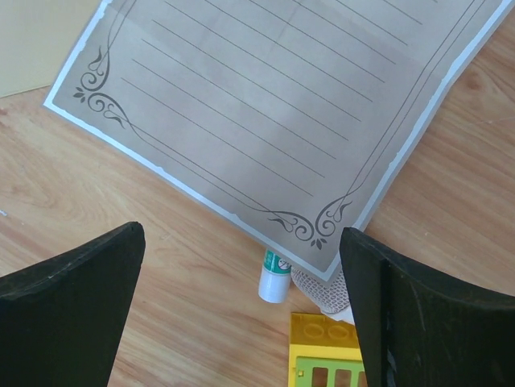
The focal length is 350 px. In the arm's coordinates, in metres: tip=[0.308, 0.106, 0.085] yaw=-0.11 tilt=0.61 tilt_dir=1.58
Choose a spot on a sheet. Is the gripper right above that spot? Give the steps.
Sheet: pixel (268, 98)
Going straight down, the gripper lands at: (250, 204)
Error right in the picture ≈ 0.009 m
Error up in the picture ≈ 0.055 m
Picture right, in the arm's axes = (cos(yaw), sin(yaw)) = (cos(-0.11), sin(-0.11)) = (0.994, -0.110)
Picture up, in the arm's axes = (-sin(yaw), cos(yaw)) = (0.110, 0.994)
Move = error right × picture right + error up × picture up = 0.009 × (0.994, -0.110) + 0.055 × (0.110, 0.994) = (0.015, 0.054) m
New position = tip + move = (0.308, 0.106) + (0.015, 0.054) = (0.323, 0.160) m
Length of the move = √(0.015² + 0.054²) = 0.056 m
Lined up (within 0.02 m)? 0.056 ≥ 0.02, so no
